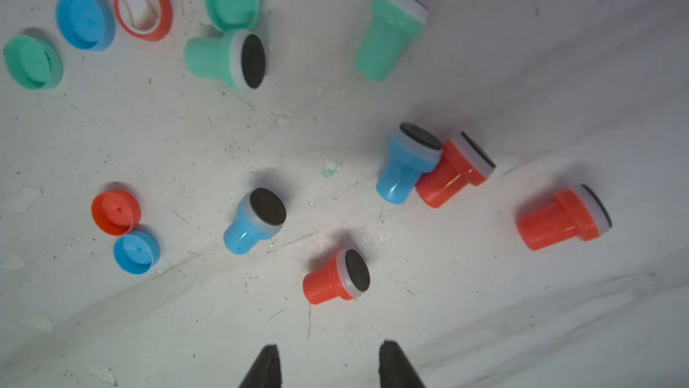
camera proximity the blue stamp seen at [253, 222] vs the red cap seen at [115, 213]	blue stamp
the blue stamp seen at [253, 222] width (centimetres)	2.3
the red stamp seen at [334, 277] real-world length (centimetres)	3.9
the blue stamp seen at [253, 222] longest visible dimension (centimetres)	3.9
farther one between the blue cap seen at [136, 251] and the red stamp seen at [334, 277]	blue cap
